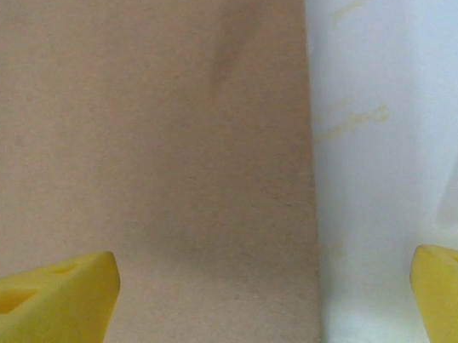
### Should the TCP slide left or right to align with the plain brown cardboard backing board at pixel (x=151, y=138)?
Relative to the end effector, the plain brown cardboard backing board at pixel (x=151, y=138) falls on the left.

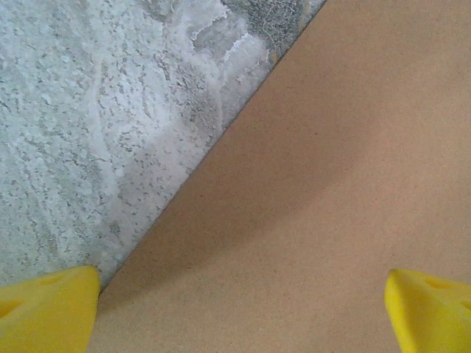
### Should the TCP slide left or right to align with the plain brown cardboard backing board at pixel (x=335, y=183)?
Relative to the end effector, the plain brown cardboard backing board at pixel (x=335, y=183) falls on the right.

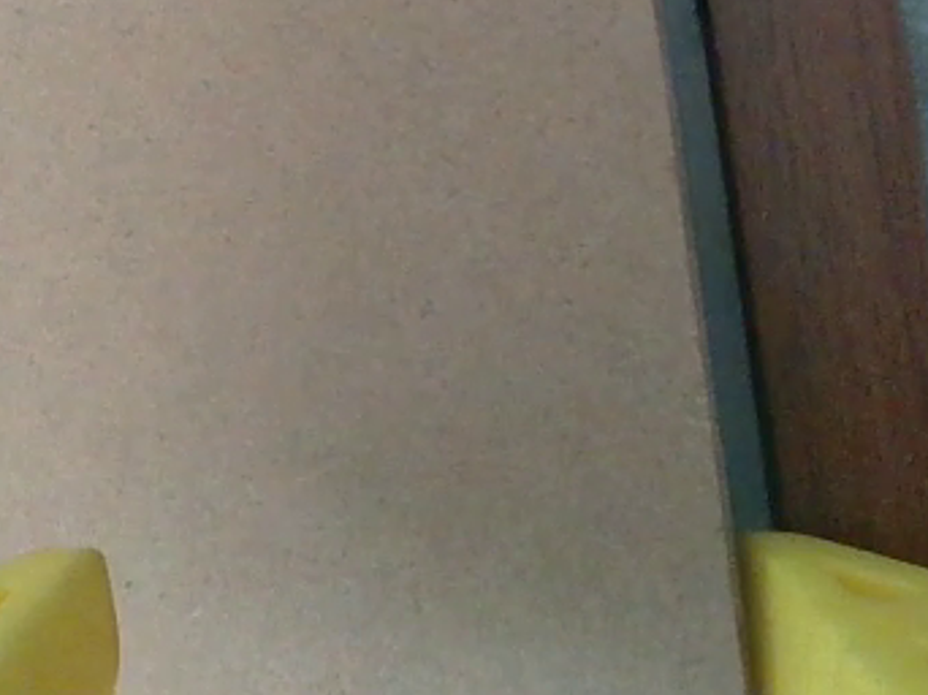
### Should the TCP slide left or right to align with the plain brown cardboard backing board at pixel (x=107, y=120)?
Relative to the end effector, the plain brown cardboard backing board at pixel (x=107, y=120) falls on the left.

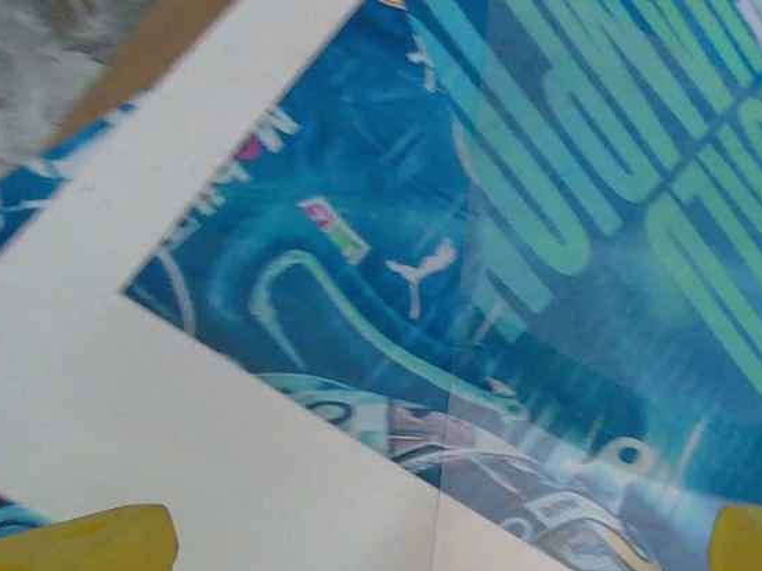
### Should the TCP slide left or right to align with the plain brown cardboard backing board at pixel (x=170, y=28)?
Relative to the end effector, the plain brown cardboard backing board at pixel (x=170, y=28) falls on the left.

